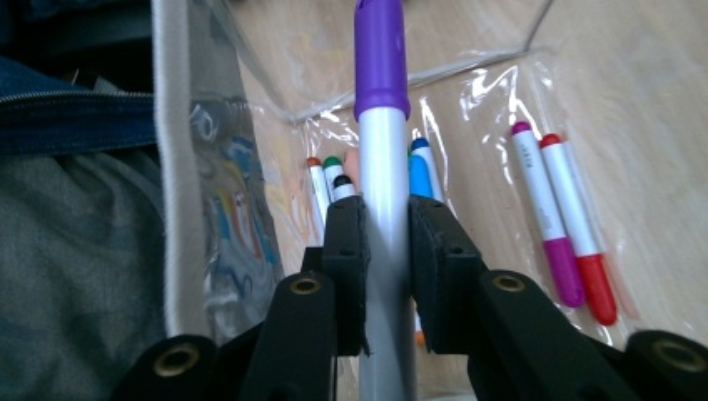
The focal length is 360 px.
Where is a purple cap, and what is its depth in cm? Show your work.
Location: (381, 57)
Opposite edges: (354, 60), (404, 60)
Apparent size = 404 - 354 = 50 px
Physical size ≈ 1.8 cm
Depth = focal length × physical size / apparent size = 360 × 1.8 / 50 = 13.0 cm
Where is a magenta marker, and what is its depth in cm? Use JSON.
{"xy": [541, 208], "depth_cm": 25.5}
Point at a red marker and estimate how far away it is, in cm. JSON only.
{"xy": [578, 226], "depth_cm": 24.5}
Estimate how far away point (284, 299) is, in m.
0.07
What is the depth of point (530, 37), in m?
0.29
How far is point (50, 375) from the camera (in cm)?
21.7
